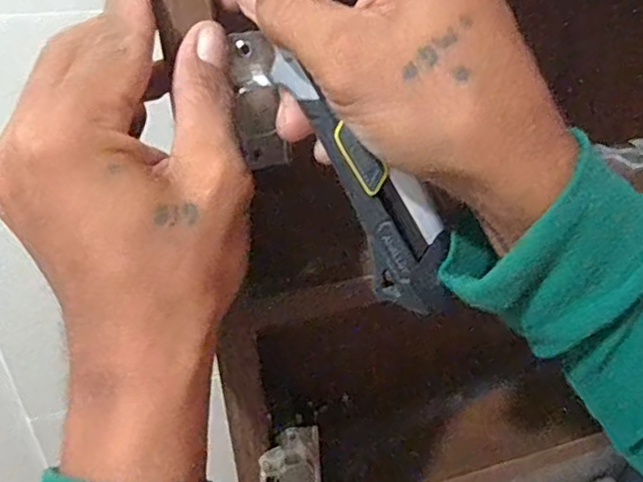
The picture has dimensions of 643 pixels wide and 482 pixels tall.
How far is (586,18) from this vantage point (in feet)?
1.73

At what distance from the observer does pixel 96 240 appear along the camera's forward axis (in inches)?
8.50

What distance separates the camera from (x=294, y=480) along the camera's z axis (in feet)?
1.28

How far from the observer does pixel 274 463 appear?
0.39 m

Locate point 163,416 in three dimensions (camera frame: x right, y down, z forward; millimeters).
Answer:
(-53, 60, 213)

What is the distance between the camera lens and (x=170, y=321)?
0.22 m

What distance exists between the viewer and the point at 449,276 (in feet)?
0.80

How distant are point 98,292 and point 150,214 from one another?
0.107ft

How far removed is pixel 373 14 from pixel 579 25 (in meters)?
0.42

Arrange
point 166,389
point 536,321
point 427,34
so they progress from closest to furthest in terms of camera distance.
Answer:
point 427,34 → point 166,389 → point 536,321

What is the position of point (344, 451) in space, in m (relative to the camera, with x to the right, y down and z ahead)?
(0.021, 0.182, 0.522)

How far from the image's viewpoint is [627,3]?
497 mm

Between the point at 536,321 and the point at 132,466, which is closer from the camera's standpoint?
the point at 132,466

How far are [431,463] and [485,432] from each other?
5.7cm

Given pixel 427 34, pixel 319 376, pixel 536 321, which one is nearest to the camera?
pixel 427 34

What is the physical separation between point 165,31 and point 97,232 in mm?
93

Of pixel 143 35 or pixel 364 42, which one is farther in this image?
pixel 143 35

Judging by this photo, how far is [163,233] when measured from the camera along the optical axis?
21.7 cm

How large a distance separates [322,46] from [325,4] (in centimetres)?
1.8

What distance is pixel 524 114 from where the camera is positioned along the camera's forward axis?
19.8 centimetres

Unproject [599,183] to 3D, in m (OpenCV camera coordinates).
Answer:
(0.101, -0.021, 0.209)

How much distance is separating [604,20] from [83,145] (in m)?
0.48

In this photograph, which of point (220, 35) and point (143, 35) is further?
point (220, 35)
